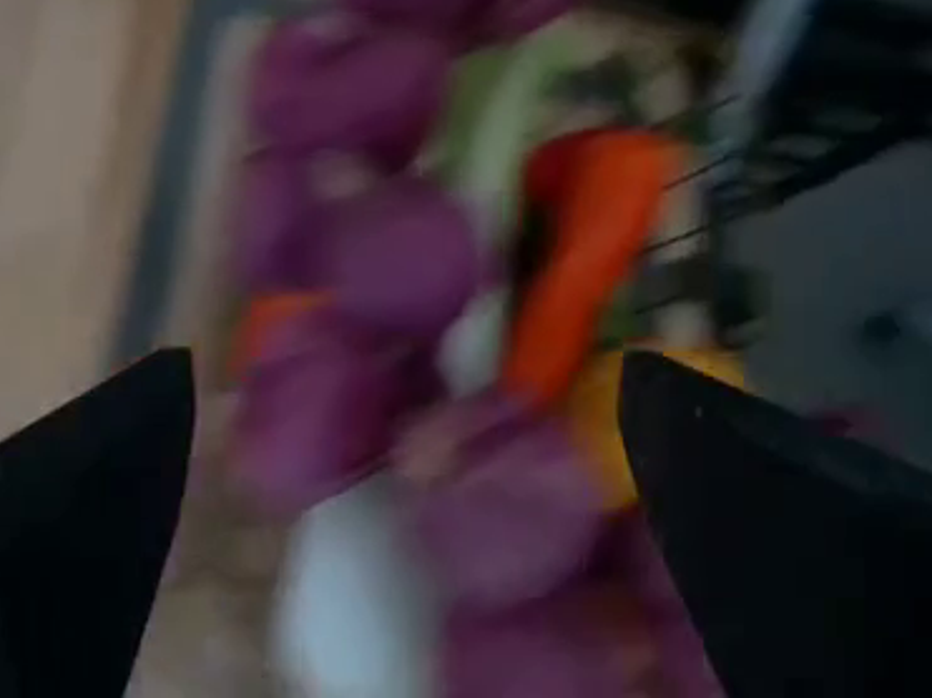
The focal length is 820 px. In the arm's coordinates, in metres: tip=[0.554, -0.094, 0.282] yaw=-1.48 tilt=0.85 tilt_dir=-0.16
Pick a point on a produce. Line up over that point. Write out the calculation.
Produce: pixel (400, 257)
Spot straight below the gripper: (194, 579)
Gap right in the picture ≈ 0.020 m
Gap up in the picture ≈ 0.052 m
Picture right, in the arm's axes = (cos(yaw), sin(yaw)) = (cos(-1.48), sin(-1.48)) = (0.091, -0.996)
Picture up, in the arm's axes = (-sin(yaw), cos(yaw)) = (0.996, 0.091)
Move = gap right × picture right + gap up × picture up = 0.020 × (0.091, -0.996) + 0.052 × (0.996, 0.091) = (0.054, -0.015) m
Target = tip + move = (0.554, -0.094) + (0.054, -0.015) = (0.608, -0.109) m
Distance to move = √(0.054² + (-0.015)²) = 0.056 m
Lined up before moving (within 0.02 m)? 0.056 ≥ 0.02, so no
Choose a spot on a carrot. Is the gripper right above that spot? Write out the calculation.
Carrot: pixel (629, 159)
Spot straight below the gripper: (194, 579)
Gap right in the picture ≈ 0.143 m
Gap up in the picture ≈ 0.147 m
Picture right, in the arm's axes = (cos(yaw), sin(yaw)) = (cos(-1.48), sin(-1.48)) = (0.091, -0.996)
Picture up, in the arm's axes = (-sin(yaw), cos(yaw)) = (0.996, 0.091)
Move = gap right × picture right + gap up × picture up = 0.143 × (0.091, -0.996) + 0.147 × (0.996, 0.091) = (0.159, -0.129) m
Target = tip + move = (0.554, -0.094) + (0.159, -0.129) = (0.713, -0.223) m
Distance to move = √(0.159² + (-0.129)²) = 0.205 m
Lined up (within 0.02 m)? 0.205 ≥ 0.02, so no
